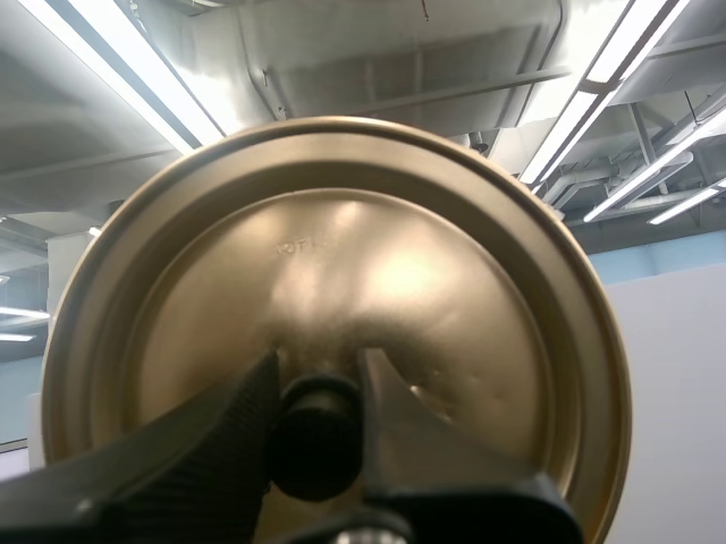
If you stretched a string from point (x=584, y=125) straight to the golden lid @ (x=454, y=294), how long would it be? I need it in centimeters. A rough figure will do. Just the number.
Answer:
281
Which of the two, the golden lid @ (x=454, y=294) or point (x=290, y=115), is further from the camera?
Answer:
point (x=290, y=115)
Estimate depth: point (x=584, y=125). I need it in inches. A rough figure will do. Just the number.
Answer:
100
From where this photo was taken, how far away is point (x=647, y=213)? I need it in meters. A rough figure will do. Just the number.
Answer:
5.63
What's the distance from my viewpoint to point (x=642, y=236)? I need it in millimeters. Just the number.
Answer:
5572
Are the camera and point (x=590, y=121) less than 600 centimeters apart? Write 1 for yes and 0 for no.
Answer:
1
